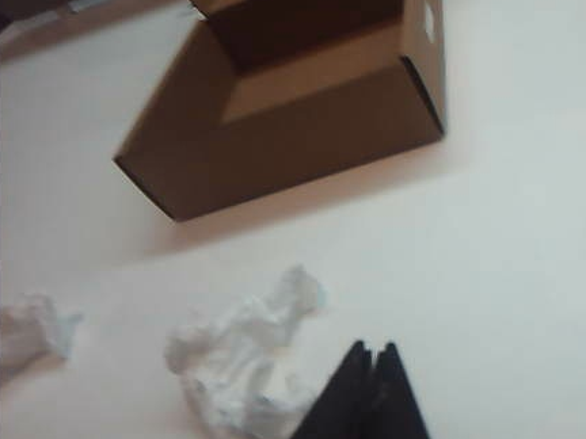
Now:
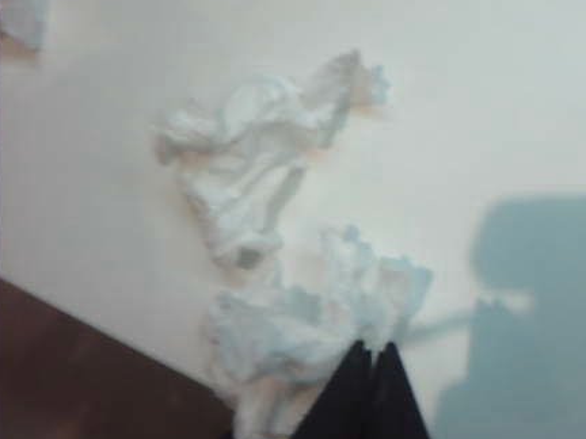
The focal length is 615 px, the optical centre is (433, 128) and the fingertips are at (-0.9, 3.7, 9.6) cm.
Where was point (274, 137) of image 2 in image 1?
[250, 335]
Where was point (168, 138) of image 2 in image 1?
[177, 340]
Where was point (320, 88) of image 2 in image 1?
[279, 293]
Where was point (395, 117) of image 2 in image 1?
[334, 309]
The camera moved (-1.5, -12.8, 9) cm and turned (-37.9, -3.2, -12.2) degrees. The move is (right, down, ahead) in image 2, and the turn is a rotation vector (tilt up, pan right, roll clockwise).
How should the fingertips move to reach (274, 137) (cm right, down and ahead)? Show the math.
In image 1: (250, 335)
Lens distortion: small
With the camera's turn undone = (250, 335) rotated by (37.9, 3.2, 12.2) degrees = (289, -126)
Disparity in y = -126 − 137 = -263 px
Pixels from centre = -126 − 128 = -254 px
Depth = (focal length × move down − pixels from centre × move ahead) / disparity = (615 × (-12.8) − (-254) × 9) / (-263) = (-7872 − (-2286)) / (-263) = -5586 / (-263) = 21.2 cm
Right of the camera = (x − centre x) × depth / focal length = (274 − 433) × 21.2 / 615 = -5.5 cm
Down from the camera = (y − centre y) × depth / focal length = (137 − 128) × 21.2 / 615 = 0.3 cm
Offset = (right, down, depth) − fingertips = (-5.5, 0.3, 21.2) − (-0.9, 3.7, 9.6) = (-4.6, -3.4, 11.6) cm
Is that point where the fingertips would close? no
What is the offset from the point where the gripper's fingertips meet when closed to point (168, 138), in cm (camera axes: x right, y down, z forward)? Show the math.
In image 1: (177, 340)
Lens distortion: small
With the camera's turn undone = (177, 340) rotated by (37.9, 3.2, 12.2) degrees = (217, -137)
Disparity in y = -137 − 138 = -275 px
Pixels from centre = -137 − 128 = -265 px
Depth = (focal length × move down − pixels from centre × move ahead) / disparity = (615 × (-12.8) − (-265) × 9) / (-275) = (-7872 − (-2385)) / (-275) = -5487 / (-275) = 20.0 cm
Right of the camera = (x − centre x) × depth / focal length = (168 − 433) × 20.0 / 615 = -8.6 cm
Down from the camera = (y − centre y) × depth / focal length = (138 − 128) × 20.0 / 615 = 0.3 cm
Offset = (right, down, depth) − fingertips = (-8.6, 0.3, 20.0) − (-0.9, 3.7, 9.6) = (-7.7, -3.4, 10.4) cm
Is that point where the fingertips would close? no
